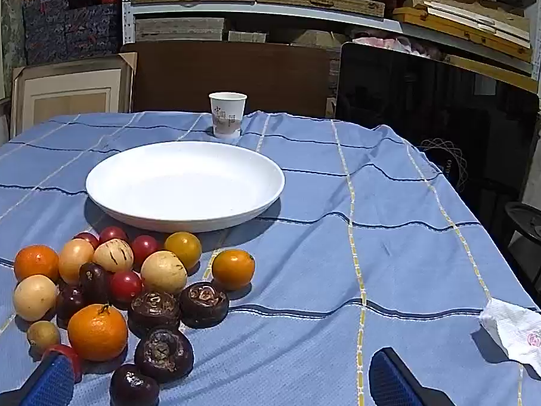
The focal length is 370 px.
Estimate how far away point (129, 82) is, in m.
1.424
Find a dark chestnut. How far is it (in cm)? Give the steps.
Pixel: (203, 304)
Opposite edges: (179, 305), (229, 305)
Size in the image = 229 - 179 = 50 px
Real size ~ 4.1 cm
Depth = focal length * real size / size in the image = 370 * 4.1 / 50 = 30.3 cm
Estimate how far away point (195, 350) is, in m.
0.280
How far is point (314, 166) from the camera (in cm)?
59.7
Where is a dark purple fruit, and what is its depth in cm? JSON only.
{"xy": [163, 355], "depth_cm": 25.3}
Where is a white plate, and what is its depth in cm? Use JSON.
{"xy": [173, 185], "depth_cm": 50.7}
